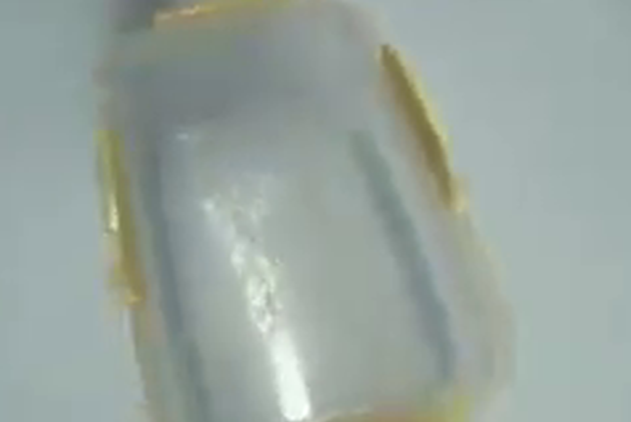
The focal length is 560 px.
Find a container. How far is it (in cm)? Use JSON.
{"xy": [300, 258], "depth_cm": 24.1}
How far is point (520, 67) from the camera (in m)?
0.29
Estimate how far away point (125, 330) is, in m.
0.22
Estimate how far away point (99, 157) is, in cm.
25.6
